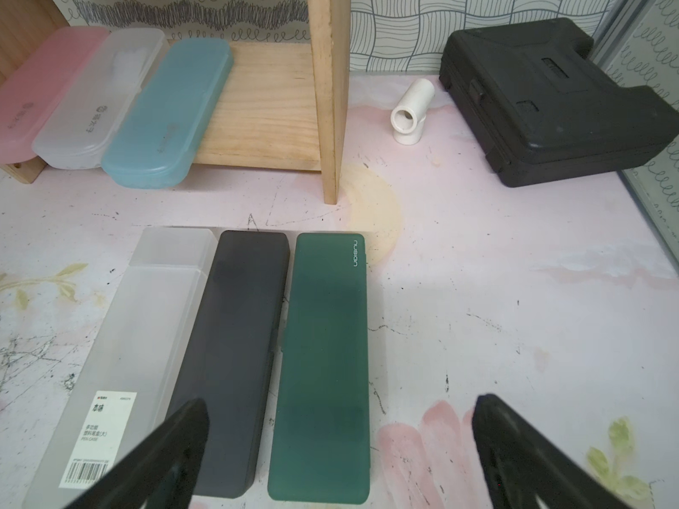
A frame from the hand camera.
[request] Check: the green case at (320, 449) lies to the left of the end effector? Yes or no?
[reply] yes
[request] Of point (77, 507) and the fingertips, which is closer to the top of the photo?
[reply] the fingertips
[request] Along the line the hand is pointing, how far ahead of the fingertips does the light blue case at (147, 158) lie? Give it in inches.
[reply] about 8.0 inches
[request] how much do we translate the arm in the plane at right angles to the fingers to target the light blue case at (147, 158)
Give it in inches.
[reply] 6.9 inches to the left and 1.6 inches up
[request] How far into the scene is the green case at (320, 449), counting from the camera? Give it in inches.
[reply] about 7.8 inches
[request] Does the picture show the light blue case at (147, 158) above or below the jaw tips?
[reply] above
